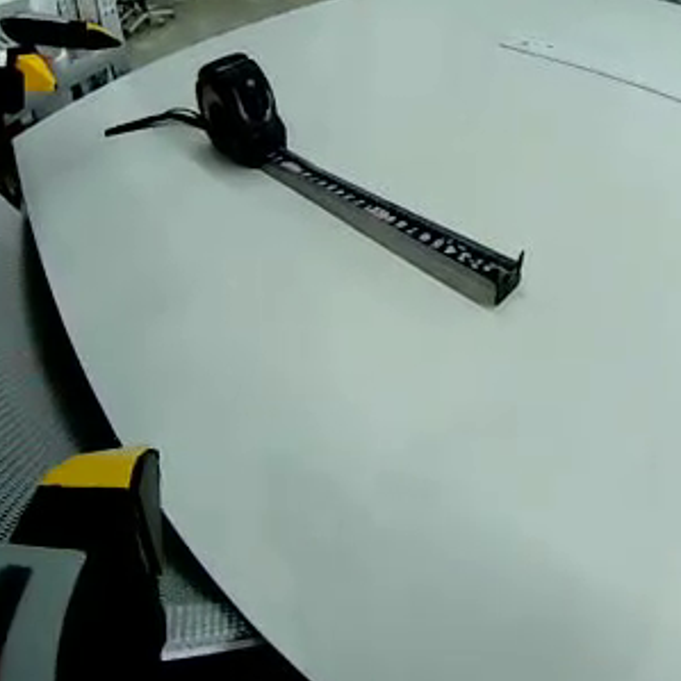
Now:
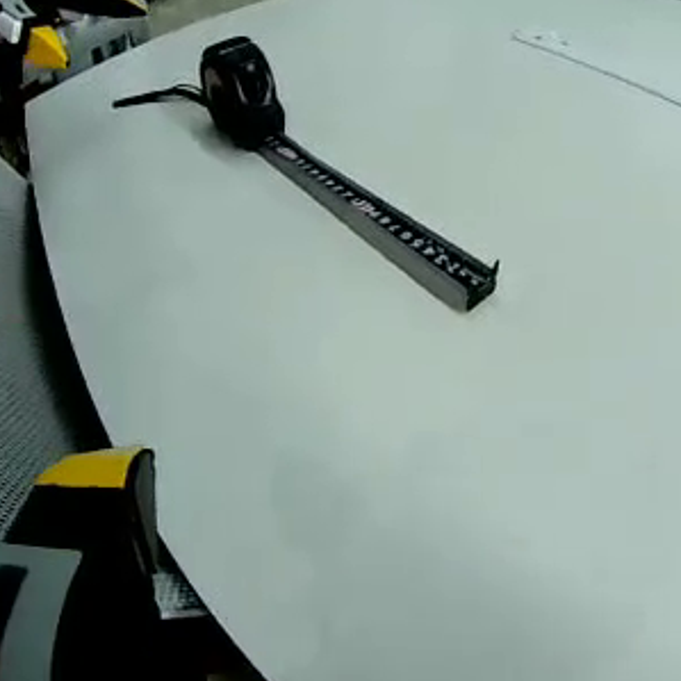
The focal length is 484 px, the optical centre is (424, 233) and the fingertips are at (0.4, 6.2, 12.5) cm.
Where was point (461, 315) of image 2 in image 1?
[489, 309]
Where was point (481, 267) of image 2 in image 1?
[507, 261]
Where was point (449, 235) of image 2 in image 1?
[468, 234]
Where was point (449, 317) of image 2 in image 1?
[477, 313]
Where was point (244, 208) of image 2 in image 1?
[249, 222]
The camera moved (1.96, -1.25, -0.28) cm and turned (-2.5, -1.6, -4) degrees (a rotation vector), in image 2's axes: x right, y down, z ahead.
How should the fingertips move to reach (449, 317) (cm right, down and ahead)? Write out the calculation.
Match in image 1: (477, 313)
Lens distortion: small
Corrected for the turn = (477, 313) rotated by (2.5, 1.6, 4) degrees = (485, 296)
Parallax in x = 485 - 449 = 36 px
Pixels from centre = 485 - 424 = 61 px
Depth = (focal length * move right - pixels from centre * move ahead) / parallax = (484 * 1.96 - 61 * (-0.28)) / 36 = (948.64 - (-17.08)) / 36 = 965.72 / 36 = 26.8 cm
Right of the camera = (x - centre x) * depth / focal length = (449 - 424) * 26.8 / 484 = 1.4 cm
Down from the camera = (y - centre y) * depth / focal length = (317 - 233) * 26.8 / 484 = 4.7 cm
From the fingertips = (right, down, depth) - fingertips = (1.4, 4.7, 26.8) - (0.4, 6.2, 12.5) = (1.0, -1.5, 14.3) cm
If I closed now, would that point be between the fingertips? no
